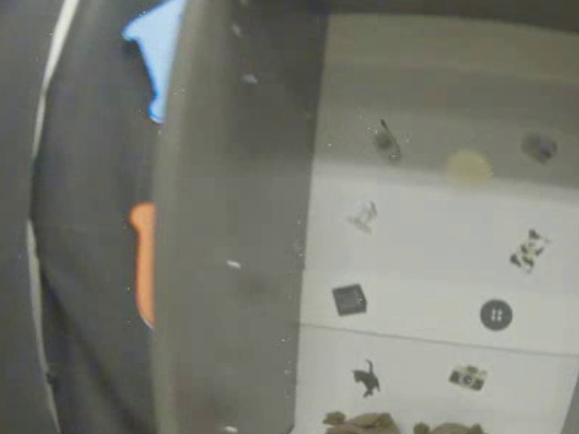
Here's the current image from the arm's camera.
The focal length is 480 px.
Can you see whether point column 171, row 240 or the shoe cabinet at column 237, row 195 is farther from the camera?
The more distant is the shoe cabinet at column 237, row 195.
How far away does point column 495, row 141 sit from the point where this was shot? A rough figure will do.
Point column 495, row 141 sits about 51 centimeters away.
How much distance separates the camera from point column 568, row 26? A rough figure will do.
About 47 centimeters from the camera.
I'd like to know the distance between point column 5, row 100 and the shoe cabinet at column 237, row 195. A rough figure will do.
The distance is about 85 centimeters.
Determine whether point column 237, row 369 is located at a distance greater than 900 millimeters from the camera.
No
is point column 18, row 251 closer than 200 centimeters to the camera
Yes
